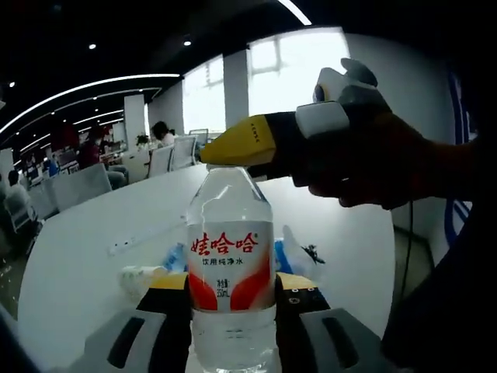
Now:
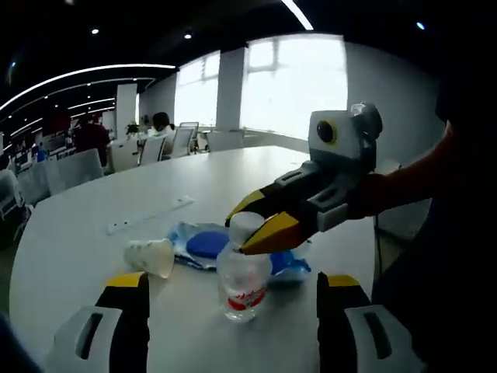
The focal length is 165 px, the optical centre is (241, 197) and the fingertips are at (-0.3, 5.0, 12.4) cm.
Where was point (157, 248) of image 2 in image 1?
[148, 276]
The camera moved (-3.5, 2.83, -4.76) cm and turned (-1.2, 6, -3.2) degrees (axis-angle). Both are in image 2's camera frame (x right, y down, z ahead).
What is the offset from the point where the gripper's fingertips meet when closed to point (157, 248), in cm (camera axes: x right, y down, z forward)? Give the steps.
Match in image 1: (148, 276)
Lens distortion: too large to triangulate
Depth by eye ≈ 25.0 cm
Right of the camera ≈ -14.7 cm
Down from the camera ≈ 8.8 cm
From the fingertips = (right, down, depth) - fingertips = (-14.7, 8.8, 25.0) - (-0.3, 5.0, 12.4) = (-14.4, 3.8, 12.6) cm
Would closing now pinch that exact spot? no
